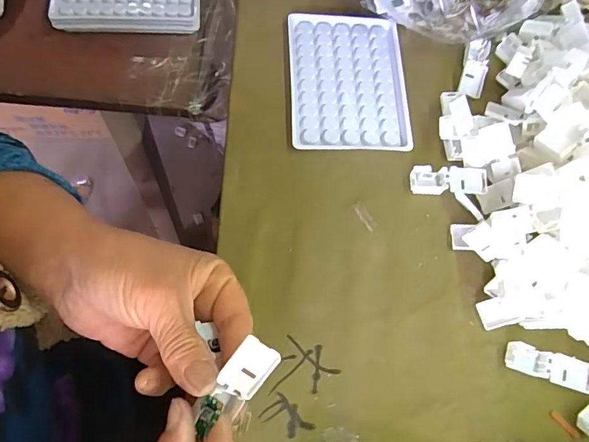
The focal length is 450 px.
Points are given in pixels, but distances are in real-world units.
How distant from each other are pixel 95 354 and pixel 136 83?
0.787 feet

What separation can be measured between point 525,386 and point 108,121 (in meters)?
0.490

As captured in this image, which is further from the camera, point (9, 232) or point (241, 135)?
point (241, 135)

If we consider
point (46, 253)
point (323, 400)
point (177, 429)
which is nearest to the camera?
point (177, 429)

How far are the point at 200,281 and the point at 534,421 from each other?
239mm

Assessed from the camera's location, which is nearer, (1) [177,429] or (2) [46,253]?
(1) [177,429]

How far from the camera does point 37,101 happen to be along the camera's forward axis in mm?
396

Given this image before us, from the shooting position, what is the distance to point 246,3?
40.2 cm

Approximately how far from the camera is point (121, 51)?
1.357 ft

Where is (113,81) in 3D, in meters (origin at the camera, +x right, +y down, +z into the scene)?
(-0.161, -0.123, 0.399)

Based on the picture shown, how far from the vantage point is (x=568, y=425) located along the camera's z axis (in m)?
0.297

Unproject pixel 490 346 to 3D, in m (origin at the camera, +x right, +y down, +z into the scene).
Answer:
(0.135, 0.087, 0.310)

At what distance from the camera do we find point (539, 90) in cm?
32.6

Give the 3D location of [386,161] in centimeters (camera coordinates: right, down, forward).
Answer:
(7.0, -4.5, 34.9)

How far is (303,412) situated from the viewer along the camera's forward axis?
28.3cm

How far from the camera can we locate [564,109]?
31.9cm

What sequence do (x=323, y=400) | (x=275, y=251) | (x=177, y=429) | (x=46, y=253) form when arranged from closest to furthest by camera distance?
(x=177, y=429)
(x=46, y=253)
(x=323, y=400)
(x=275, y=251)

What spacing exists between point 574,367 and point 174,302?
0.873 feet

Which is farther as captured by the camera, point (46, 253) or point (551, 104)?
point (551, 104)

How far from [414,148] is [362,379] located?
17.9 cm

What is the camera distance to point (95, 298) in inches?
8.88

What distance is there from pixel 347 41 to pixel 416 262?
19.5 cm

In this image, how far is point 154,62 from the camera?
0.411 metres
